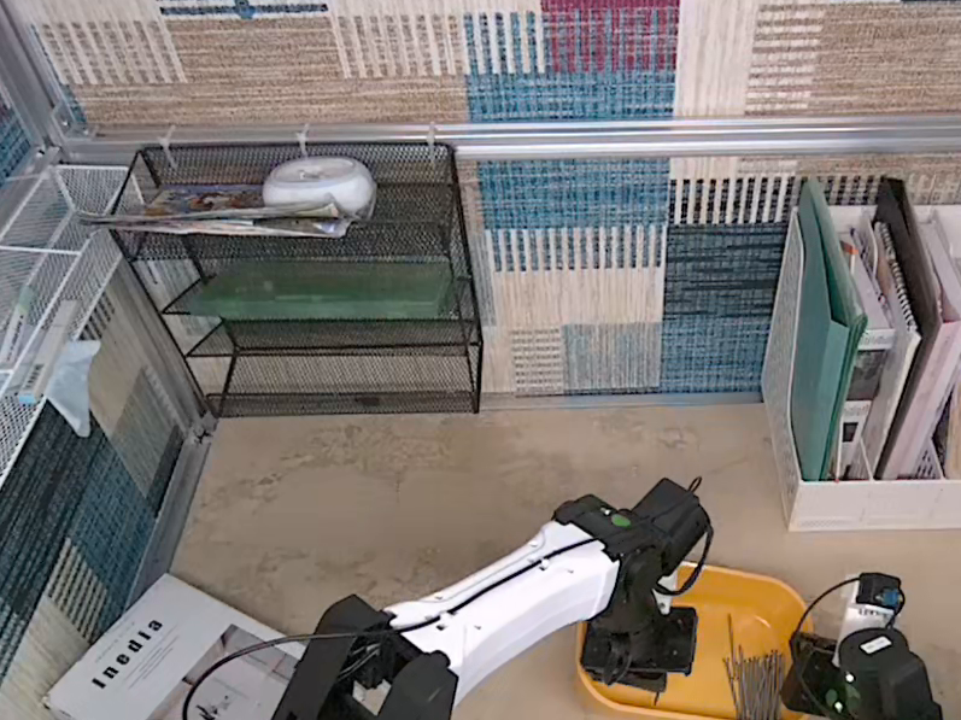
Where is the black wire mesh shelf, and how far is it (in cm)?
(302, 279), 109.6 cm
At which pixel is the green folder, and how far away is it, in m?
(832, 317), 0.868 m
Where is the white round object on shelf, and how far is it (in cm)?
(320, 181), 91.0 cm
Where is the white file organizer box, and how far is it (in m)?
(924, 364), 0.902 m
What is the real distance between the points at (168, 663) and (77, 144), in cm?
54.0
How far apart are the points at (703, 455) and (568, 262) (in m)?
0.295
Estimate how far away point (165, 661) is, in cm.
94.7
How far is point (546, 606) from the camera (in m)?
0.613
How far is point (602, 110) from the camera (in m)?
0.954
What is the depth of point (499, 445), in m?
1.212
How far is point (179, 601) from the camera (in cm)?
99.1
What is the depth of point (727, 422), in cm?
121.3
